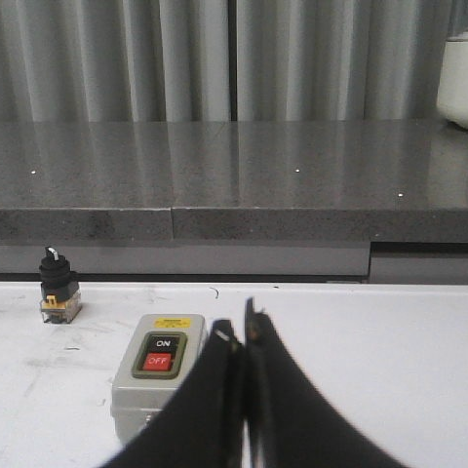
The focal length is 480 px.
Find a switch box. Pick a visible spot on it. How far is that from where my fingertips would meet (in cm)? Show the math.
Where the fingertips would meet: pixel (246, 354), depth ≈ 11.7 cm
Switch box: pixel (159, 376), depth ≈ 33.1 cm
Forward = object depth - fingertip depth = 33.1 - 11.7 = 21.4 cm
Right of the fingertips ≈ -5.4 cm
Down from the fingertips ≈ 7.4 cm
Distance = √(forward² + right² + down²) = √(21.4² + (-5.4)² + 7.4²) = 23.3 cm
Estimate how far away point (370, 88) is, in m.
1.103
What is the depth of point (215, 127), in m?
1.023
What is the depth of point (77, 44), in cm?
109.1
